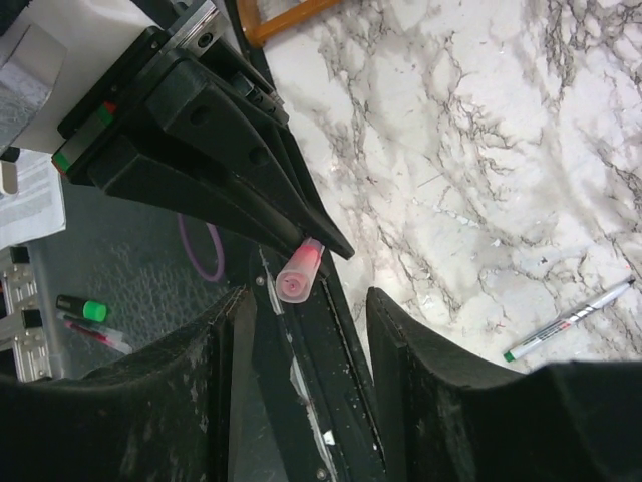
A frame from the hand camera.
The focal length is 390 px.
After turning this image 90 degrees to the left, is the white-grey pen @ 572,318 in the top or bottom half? top
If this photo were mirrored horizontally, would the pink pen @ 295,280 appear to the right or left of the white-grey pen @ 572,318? right
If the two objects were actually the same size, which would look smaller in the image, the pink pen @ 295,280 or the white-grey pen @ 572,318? the white-grey pen
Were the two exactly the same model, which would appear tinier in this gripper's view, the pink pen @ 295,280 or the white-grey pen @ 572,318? the white-grey pen
